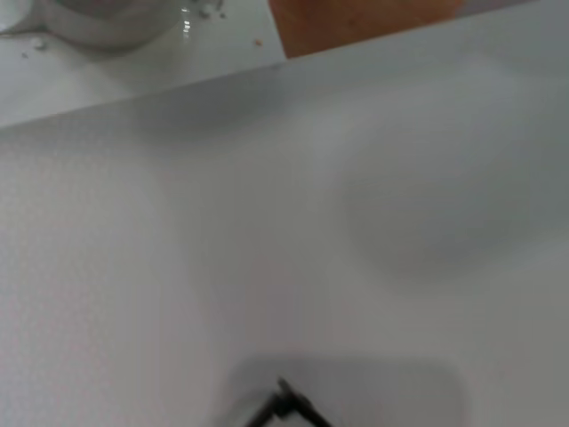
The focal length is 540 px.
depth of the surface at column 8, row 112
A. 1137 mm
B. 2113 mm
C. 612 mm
C. 612 mm
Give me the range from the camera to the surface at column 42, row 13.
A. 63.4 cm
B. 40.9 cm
A. 63.4 cm
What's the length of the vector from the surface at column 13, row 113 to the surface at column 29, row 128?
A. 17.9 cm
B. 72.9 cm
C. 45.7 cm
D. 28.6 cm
C. 45.7 cm
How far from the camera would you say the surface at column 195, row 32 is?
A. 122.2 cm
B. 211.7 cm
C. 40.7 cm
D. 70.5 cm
D. 70.5 cm
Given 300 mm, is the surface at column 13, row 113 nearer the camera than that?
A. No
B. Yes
A. No
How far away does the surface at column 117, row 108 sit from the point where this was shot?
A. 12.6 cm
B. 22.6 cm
B. 22.6 cm
